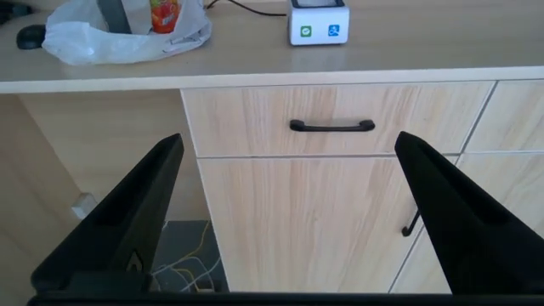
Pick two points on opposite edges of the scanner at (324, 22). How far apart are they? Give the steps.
Actual span: about 9.0 cm
Opposite edges: (287, 22), (348, 22)
Span in pixels = 348 - 287 = 61 px
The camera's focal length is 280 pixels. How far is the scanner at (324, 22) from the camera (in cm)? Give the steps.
Depth = focal length * actual span / span in pixels = 280 * 9.0 / 61 = 41.3 cm
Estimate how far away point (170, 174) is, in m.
0.11
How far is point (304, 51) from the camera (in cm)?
40.8
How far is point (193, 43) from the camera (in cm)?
42.5
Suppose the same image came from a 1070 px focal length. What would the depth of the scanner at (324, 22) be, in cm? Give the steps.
Depth = focal length * actual span / span in pixels = 1070 * 9.0 / 61 = 157.9 cm
